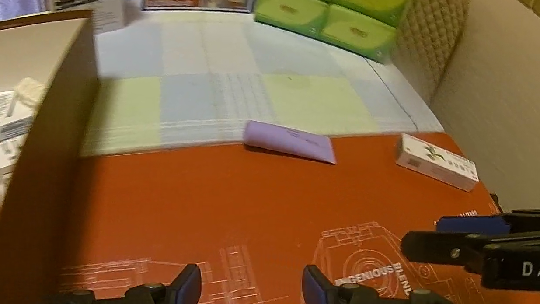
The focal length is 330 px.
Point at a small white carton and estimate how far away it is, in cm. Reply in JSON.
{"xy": [437, 162], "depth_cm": 38.0}
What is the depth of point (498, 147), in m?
0.766
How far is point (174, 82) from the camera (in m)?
0.428
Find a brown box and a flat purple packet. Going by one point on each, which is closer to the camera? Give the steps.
Brown box: at (57, 159), depth ~ 25.3 cm
Flat purple packet: at (290, 141), depth ~ 36.8 cm
Depths: 25.3 < 36.8
Closer to the camera: brown box
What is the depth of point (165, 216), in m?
0.306
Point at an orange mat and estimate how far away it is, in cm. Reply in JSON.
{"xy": [245, 216], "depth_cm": 32.0}
